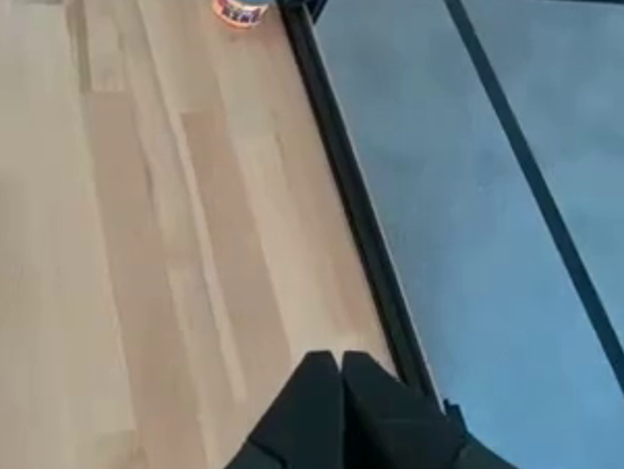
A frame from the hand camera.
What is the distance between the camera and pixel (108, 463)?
About 1.6ft.
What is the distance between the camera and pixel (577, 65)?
About 8.3ft.
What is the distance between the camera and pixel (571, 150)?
About 7.5ft.
